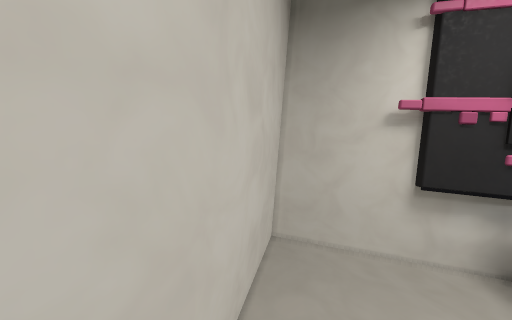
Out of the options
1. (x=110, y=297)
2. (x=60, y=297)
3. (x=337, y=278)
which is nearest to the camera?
(x=60, y=297)

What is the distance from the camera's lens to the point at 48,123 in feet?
0.699

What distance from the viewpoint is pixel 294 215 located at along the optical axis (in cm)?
209.4

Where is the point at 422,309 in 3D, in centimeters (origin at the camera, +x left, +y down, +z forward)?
(-111.3, 100.0, 124.2)

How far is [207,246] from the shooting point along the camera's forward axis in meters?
0.624

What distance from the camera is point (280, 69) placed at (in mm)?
1761

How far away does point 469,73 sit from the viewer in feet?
5.232

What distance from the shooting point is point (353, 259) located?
5.881 ft

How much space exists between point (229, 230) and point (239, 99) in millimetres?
569

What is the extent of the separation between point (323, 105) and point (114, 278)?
208.6 centimetres

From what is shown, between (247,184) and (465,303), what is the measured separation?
1809mm

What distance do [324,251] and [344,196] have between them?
601 mm

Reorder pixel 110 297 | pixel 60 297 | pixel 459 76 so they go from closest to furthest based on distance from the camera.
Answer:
pixel 60 297 < pixel 110 297 < pixel 459 76

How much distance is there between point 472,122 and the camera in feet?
5.193

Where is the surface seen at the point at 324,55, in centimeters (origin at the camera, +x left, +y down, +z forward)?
(-72.8, -111.1, 197.4)

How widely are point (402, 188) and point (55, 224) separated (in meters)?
2.332

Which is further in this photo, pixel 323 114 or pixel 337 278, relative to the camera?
pixel 323 114

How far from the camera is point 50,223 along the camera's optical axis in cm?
22.3

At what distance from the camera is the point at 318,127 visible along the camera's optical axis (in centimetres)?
200.7

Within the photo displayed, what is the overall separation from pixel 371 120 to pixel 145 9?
2.072m

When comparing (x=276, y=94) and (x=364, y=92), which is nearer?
(x=276, y=94)

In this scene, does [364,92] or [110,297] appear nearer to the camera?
[110,297]

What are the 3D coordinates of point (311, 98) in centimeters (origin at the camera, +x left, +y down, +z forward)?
(-60.3, -66.8, 201.8)
